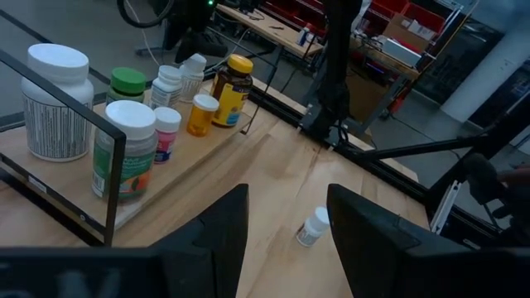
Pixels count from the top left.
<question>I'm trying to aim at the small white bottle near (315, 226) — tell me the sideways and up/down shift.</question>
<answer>right by 6.9 centimeters / down by 20.6 centimeters</answer>
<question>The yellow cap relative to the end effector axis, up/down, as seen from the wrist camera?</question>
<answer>up by 4.0 centimeters</answer>
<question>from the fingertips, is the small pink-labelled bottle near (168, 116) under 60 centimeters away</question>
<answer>yes</answer>
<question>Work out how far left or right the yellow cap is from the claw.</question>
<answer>left by 5.9 centimeters</answer>
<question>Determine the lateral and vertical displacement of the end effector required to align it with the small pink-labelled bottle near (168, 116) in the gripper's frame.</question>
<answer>left by 14.7 centimeters / down by 2.5 centimeters</answer>
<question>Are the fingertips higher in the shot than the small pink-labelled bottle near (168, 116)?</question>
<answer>no</answer>
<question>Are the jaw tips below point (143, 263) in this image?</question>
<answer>no</answer>
